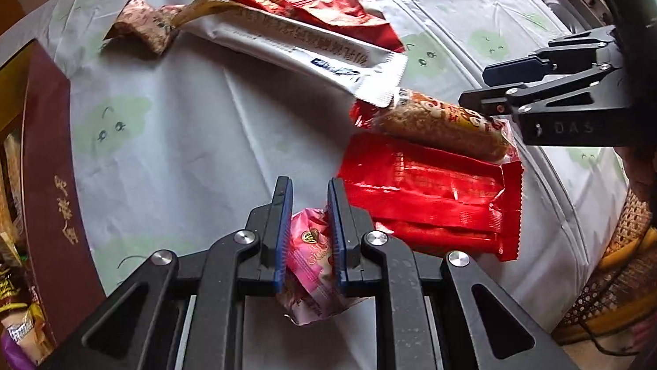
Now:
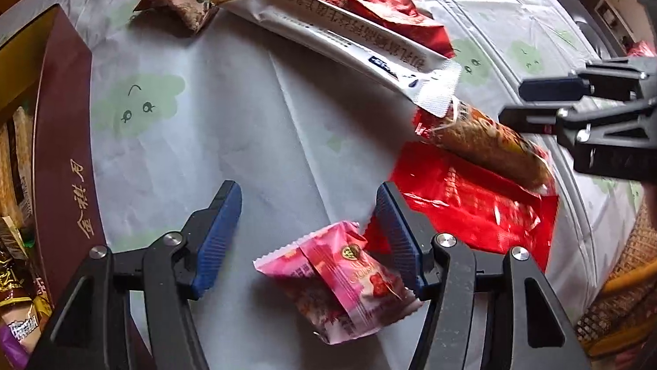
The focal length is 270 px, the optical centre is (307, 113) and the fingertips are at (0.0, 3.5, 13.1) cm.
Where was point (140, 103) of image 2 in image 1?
[113, 123]
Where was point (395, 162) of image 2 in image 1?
[343, 156]
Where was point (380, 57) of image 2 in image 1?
[323, 58]
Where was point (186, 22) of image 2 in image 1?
[150, 46]
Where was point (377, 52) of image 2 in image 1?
[320, 54]
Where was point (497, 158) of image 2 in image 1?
[447, 137]
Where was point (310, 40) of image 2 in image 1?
[258, 50]
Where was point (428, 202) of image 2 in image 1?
[378, 189]
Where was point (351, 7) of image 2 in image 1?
[297, 16]
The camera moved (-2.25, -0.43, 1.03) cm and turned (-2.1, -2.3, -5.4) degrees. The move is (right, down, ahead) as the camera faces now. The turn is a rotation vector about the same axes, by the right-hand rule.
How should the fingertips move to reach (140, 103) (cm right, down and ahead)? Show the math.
In image 1: (113, 123)
Lens distortion: too large to triangulate
Estimated depth ≈ 14.2 cm
Right of the camera ≈ -10.2 cm
Down from the camera ≈ -0.6 cm
Offset = (right, down, depth) - fingertips = (-10.2, -0.6, 14.2) - (0.0, 3.5, 13.1) = (-10.2, -4.1, 1.1) cm
If I closed now, would that point be between the fingertips? no
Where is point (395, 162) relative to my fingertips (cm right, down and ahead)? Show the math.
In image 1: (343, 156)
Lens distortion: too large to triangulate
Estimated depth ≈ 13.8 cm
Right of the camera ≈ 4.7 cm
Down from the camera ≈ 2.6 cm
Offset = (right, down, depth) - fingertips = (4.7, 2.6, 13.8) - (0.0, 3.5, 13.1) = (4.7, -0.9, 0.7) cm
If I closed now, would that point be between the fingertips? maybe
